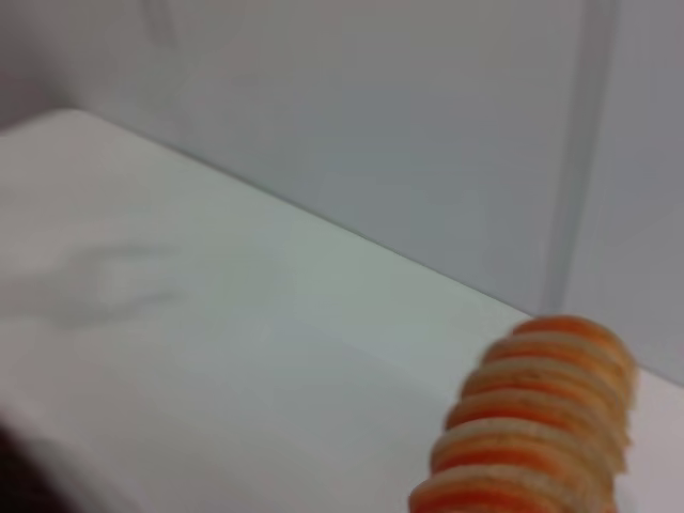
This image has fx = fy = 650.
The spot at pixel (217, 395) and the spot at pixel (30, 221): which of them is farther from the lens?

It's the spot at pixel (30, 221).

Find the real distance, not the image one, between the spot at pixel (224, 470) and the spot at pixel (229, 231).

Close to 9.4 inches.

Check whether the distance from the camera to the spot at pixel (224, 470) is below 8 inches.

Nope.

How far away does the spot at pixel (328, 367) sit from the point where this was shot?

It's roughly 17.7 inches from the lens.

